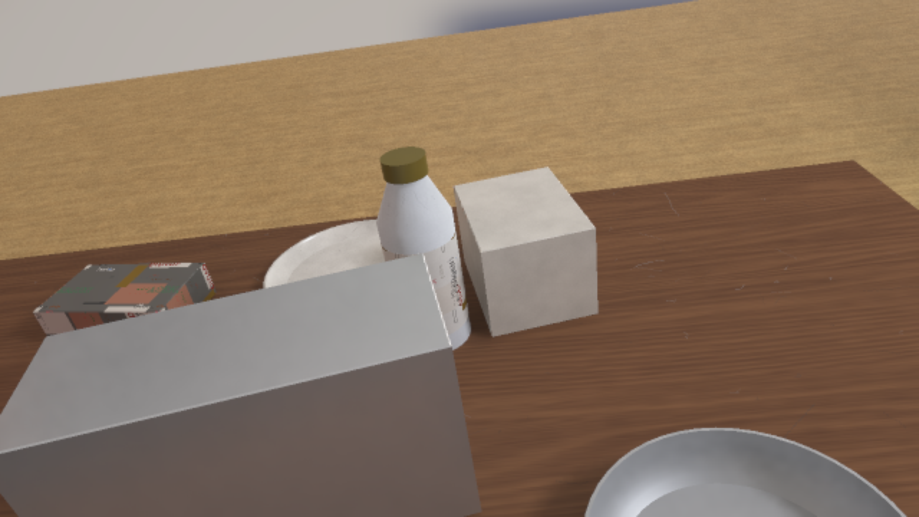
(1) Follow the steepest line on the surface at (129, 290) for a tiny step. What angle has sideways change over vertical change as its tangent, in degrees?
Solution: 90
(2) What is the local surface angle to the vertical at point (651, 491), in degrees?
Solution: 47
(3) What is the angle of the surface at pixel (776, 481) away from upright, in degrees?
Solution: 44
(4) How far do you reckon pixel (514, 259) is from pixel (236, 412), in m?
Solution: 0.222
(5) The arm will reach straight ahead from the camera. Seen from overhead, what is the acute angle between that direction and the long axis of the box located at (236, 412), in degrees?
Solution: 83
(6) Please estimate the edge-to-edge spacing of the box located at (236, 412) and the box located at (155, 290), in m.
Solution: 0.144
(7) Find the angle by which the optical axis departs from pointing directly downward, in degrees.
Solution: 58
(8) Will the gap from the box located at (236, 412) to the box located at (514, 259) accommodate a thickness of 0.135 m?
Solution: no
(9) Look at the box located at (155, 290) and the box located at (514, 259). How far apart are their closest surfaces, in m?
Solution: 0.227
